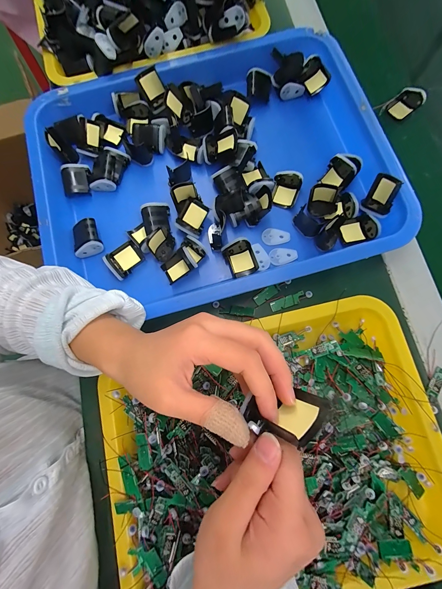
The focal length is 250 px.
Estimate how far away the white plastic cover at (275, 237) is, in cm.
32.6
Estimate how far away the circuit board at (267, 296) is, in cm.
31.5
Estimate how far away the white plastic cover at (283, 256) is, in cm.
31.9
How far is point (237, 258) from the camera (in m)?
0.300
